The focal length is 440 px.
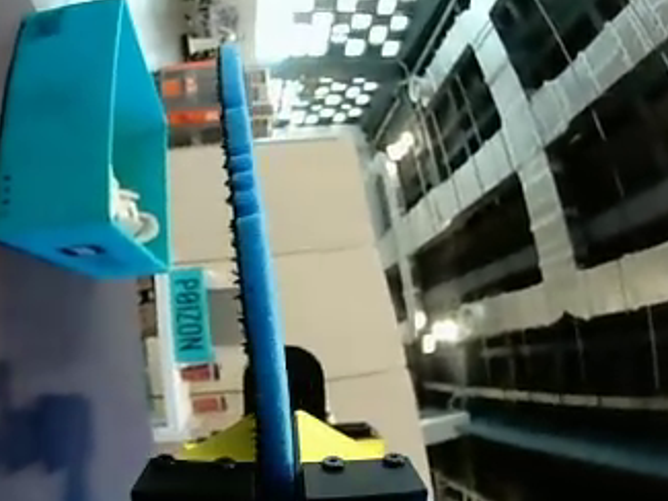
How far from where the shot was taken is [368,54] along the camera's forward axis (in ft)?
27.387

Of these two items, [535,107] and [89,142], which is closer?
[89,142]

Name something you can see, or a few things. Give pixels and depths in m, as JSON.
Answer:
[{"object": "insole", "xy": [251, 259], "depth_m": 0.095}]

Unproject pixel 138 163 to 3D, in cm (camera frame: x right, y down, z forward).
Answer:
(-36.2, -16.5, 74.3)

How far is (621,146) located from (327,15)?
18.383ft

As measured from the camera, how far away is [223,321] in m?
1.847

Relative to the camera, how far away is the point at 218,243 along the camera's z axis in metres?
2.512

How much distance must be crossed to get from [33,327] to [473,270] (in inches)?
301.93

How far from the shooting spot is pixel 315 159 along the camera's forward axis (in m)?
2.873

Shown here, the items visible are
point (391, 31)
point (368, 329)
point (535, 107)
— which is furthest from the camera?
point (391, 31)

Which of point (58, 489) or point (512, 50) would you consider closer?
point (58, 489)

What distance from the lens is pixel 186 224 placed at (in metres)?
2.524

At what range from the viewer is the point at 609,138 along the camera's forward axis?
16.388 ft

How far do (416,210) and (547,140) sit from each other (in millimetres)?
3394

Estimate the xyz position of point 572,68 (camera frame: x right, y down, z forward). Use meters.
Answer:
(3.449, -2.522, 5.110)

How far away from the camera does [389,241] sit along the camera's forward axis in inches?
357.33

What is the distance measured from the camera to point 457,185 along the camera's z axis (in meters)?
7.540

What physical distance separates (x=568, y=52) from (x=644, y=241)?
2.793 metres
